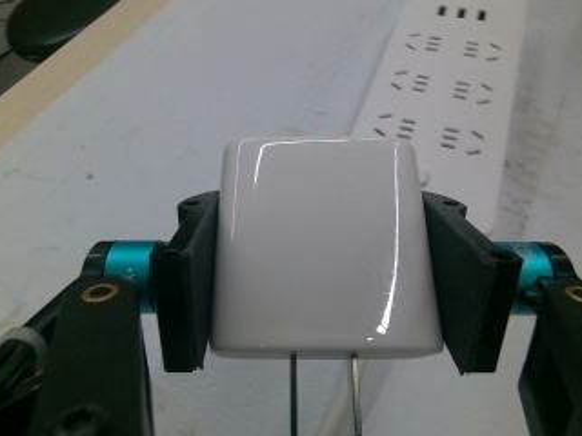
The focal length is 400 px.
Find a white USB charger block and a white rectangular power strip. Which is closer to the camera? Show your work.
White USB charger block: pixel (326, 291), depth ≈ 8.5 cm
White rectangular power strip: pixel (441, 93), depth ≈ 25.4 cm
Comparison: 8.5 < 25.4
Closer to the camera: white USB charger block
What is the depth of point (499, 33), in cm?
28.3
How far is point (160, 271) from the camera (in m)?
0.074
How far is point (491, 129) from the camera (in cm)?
23.4
